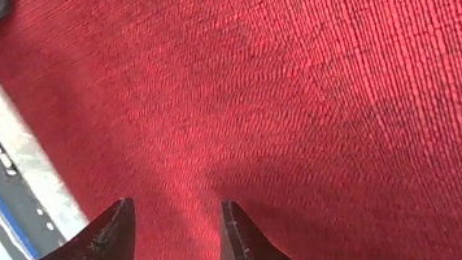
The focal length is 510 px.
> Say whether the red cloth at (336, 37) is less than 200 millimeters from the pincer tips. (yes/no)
yes
